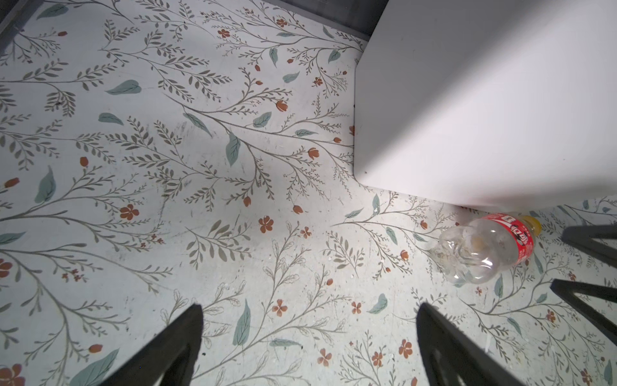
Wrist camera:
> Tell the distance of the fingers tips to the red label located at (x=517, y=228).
About 0.294 m.
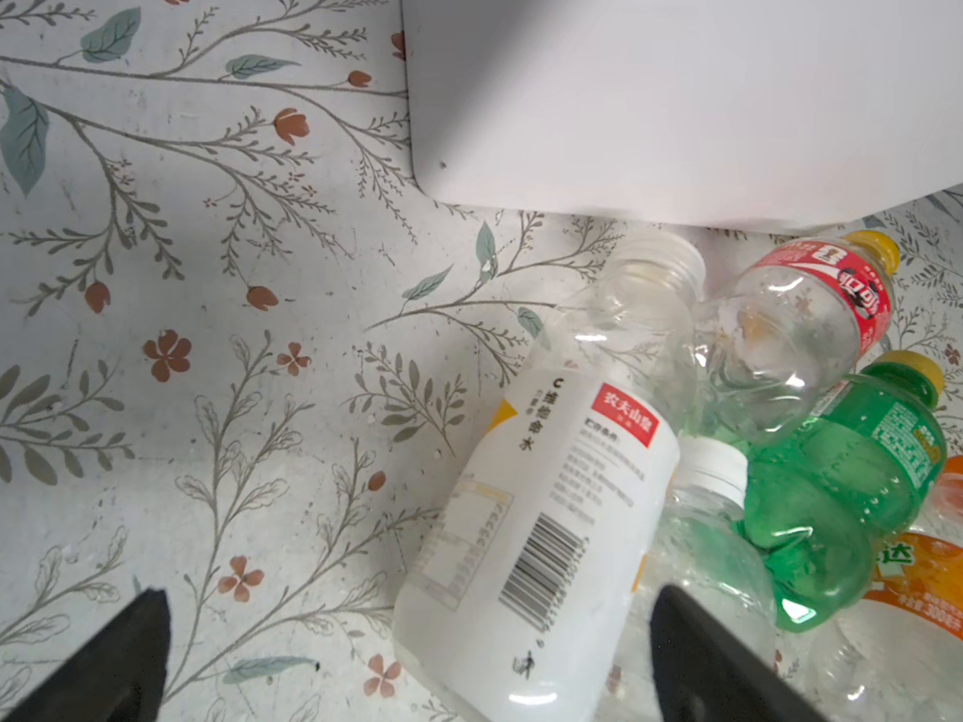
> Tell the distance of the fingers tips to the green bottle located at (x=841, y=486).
About 0.212 m.
